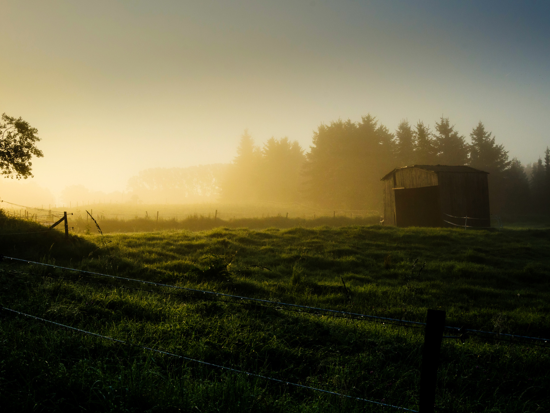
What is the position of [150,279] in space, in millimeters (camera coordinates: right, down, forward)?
(-3866, 2266, 10506)

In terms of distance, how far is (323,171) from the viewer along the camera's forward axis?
2309 inches

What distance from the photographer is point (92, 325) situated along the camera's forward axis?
5.67 m

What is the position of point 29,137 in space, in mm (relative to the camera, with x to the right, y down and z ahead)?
(-15444, -4340, 21076)

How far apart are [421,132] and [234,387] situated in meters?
57.0

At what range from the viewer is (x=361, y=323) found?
7.15m

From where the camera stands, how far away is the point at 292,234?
2044cm

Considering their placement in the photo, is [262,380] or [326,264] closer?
[262,380]

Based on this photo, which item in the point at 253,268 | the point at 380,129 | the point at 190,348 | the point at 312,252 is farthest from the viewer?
the point at 380,129

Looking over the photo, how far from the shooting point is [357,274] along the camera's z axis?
12374mm

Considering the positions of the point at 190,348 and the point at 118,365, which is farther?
the point at 190,348

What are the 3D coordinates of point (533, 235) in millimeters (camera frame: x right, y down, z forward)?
(17254, 1930, 23575)

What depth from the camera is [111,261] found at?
1194 cm

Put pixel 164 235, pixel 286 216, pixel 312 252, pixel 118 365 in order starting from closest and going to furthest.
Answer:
pixel 118 365, pixel 312 252, pixel 164 235, pixel 286 216

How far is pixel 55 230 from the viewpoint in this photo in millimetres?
15965

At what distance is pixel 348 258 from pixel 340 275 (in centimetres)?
258

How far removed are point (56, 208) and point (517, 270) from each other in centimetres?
6165

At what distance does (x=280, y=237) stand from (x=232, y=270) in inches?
316

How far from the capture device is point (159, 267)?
11729 millimetres

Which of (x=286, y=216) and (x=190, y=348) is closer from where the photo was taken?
(x=190, y=348)

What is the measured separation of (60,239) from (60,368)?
13583 millimetres

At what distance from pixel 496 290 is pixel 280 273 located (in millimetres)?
6664

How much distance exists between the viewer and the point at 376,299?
9.17m
